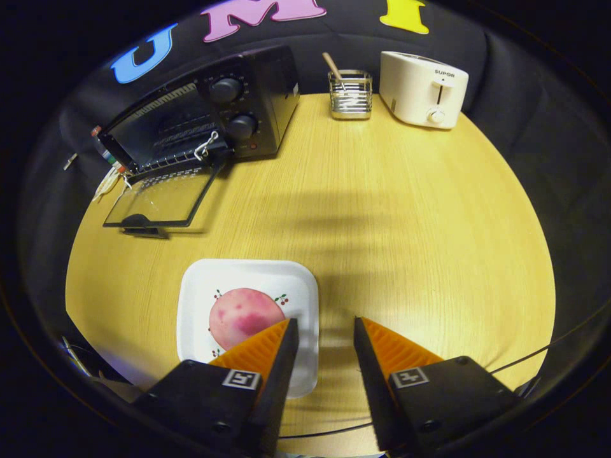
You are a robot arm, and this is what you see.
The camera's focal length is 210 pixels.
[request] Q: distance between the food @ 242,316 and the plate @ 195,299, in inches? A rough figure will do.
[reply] 3in.
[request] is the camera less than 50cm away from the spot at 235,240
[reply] Yes.
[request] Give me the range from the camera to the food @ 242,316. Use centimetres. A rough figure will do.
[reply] 17cm.
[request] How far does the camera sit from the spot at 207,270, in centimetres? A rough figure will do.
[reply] 21cm.
